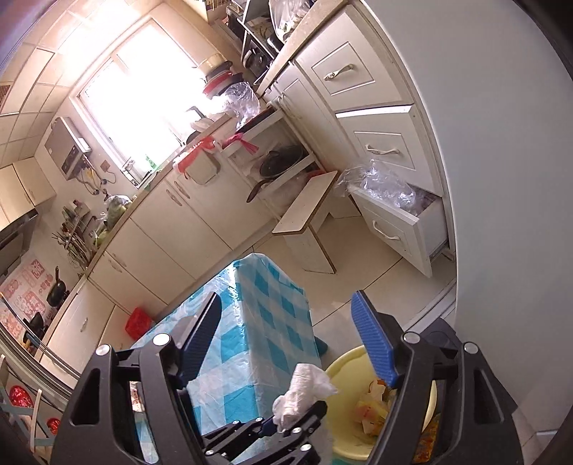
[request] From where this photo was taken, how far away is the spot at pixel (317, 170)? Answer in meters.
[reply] 1.081 meters
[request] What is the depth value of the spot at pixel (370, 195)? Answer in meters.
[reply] 0.574 meters
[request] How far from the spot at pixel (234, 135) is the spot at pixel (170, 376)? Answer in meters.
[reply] 1.077 meters
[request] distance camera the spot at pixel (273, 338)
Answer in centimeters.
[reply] 38.1 centimeters
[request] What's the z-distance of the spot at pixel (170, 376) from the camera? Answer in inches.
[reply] 2.3 inches
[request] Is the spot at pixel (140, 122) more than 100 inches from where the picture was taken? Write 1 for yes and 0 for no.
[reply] 0
